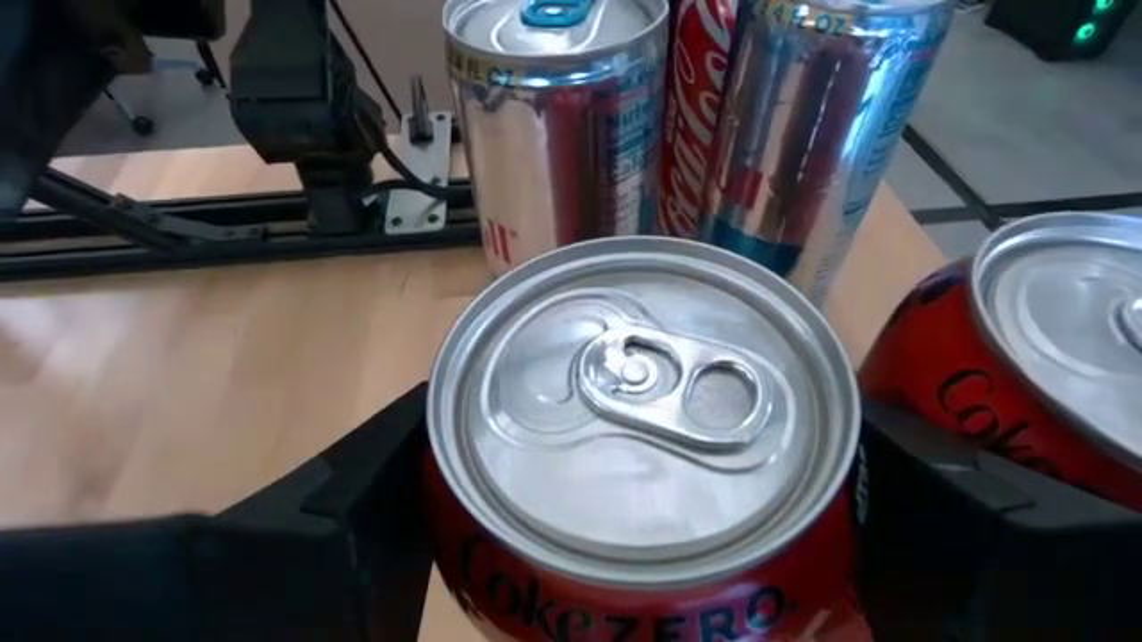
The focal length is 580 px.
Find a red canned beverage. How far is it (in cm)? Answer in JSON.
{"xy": [645, 412], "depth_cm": 7.8}
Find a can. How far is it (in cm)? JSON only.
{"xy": [834, 56], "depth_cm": 14.3}
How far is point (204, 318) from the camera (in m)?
0.46
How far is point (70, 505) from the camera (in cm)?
35.2
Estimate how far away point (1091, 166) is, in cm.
219.1
